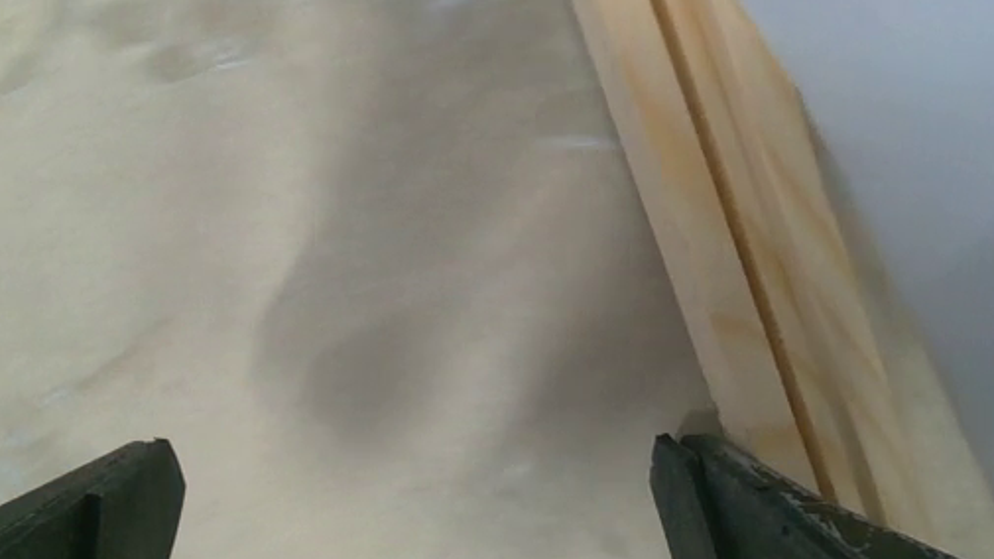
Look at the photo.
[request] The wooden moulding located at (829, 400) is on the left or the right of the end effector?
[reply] Looks like right.
